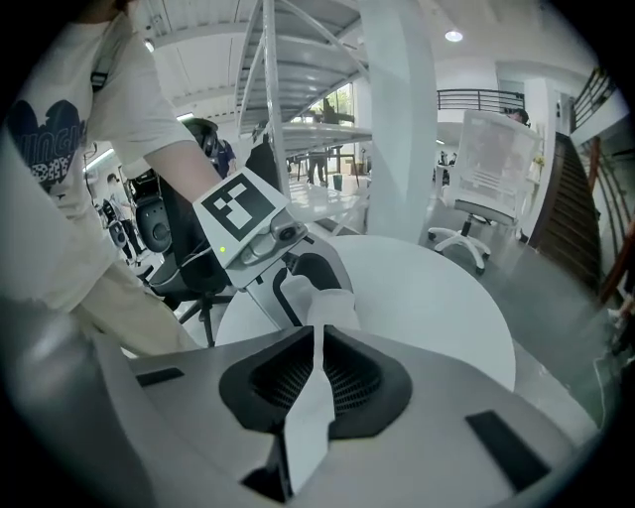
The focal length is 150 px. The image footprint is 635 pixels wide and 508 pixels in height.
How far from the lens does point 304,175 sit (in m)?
3.68

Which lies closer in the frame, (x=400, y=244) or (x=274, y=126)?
(x=400, y=244)

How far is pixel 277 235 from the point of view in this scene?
146mm

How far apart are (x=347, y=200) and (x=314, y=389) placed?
3.342 ft

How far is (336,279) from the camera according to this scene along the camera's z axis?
17.3 cm

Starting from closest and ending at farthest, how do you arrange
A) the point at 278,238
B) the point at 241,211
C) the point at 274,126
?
the point at 241,211 < the point at 278,238 < the point at 274,126

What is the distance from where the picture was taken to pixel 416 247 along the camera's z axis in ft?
1.14

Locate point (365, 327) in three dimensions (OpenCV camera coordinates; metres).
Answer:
(0.076, 0.118, 0.216)

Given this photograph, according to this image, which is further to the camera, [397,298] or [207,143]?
[207,143]

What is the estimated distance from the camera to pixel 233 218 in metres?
0.12

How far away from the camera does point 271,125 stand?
1.440ft

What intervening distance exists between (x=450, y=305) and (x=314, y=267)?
0.26 metres

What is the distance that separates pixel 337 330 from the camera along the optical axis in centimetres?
9.6

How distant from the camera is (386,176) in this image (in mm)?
616

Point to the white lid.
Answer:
[335, 309]

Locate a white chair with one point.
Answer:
[486, 189]

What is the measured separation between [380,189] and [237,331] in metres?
0.78

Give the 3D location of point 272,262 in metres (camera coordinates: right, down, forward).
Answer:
(-0.048, 0.010, 0.154)

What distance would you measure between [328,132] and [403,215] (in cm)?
52.1
